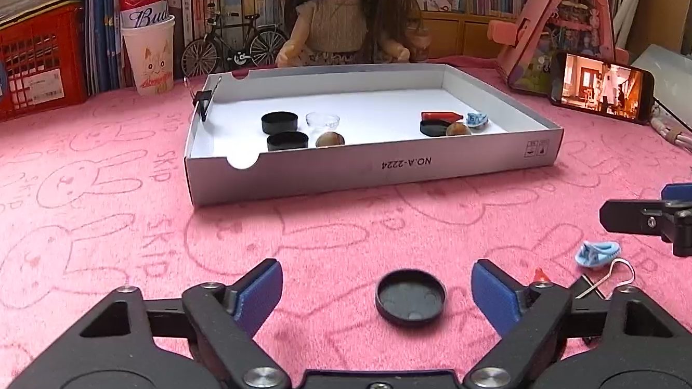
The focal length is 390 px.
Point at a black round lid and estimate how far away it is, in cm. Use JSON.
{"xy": [409, 295], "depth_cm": 18.2}
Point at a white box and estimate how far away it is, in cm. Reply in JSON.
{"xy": [377, 102], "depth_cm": 44.0}
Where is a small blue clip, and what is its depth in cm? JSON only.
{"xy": [594, 255], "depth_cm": 20.1}
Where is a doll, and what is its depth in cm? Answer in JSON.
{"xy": [351, 9], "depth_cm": 50.2}
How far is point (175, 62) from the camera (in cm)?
52.4
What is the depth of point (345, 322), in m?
0.169
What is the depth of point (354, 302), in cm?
18.0
